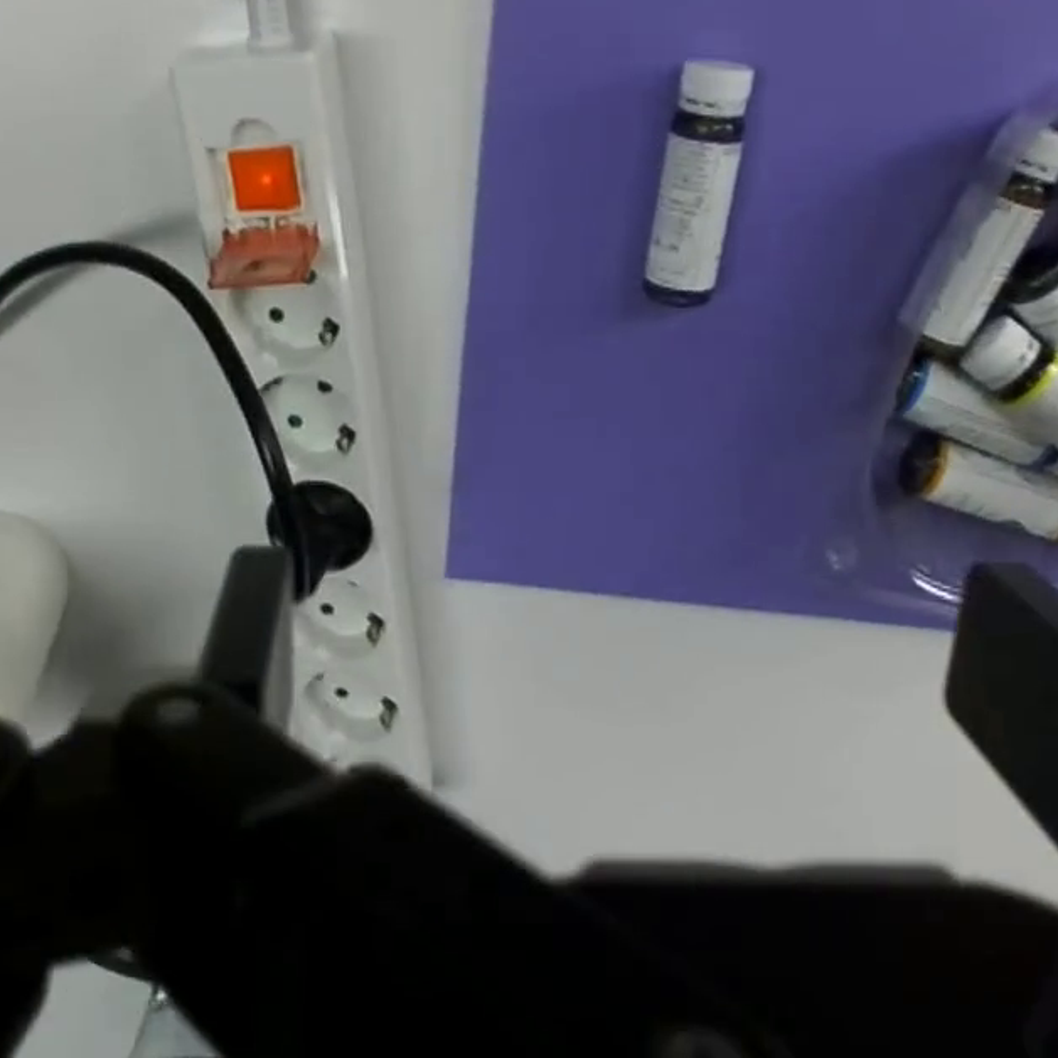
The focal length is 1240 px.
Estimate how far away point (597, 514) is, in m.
0.492
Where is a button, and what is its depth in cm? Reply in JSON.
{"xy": [263, 179], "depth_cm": 40.2}
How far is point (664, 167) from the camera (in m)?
0.410
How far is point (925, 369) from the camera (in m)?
0.428
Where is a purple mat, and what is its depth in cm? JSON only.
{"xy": [595, 433], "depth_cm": 47.5}
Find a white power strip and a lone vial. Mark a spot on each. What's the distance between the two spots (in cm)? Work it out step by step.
White power strip: pixel (352, 349), depth: about 43.2 cm
Lone vial: pixel (696, 191), depth: about 40.4 cm
Gap in the image plane: about 12.4 cm
Depth gap = 43.2 - 40.4 = 2.8 cm
Total distance = sqrt(gap in the image plane^2 + depth gap^2) = sqrt(12.4^2 + 2.8^2) = 12.7 cm
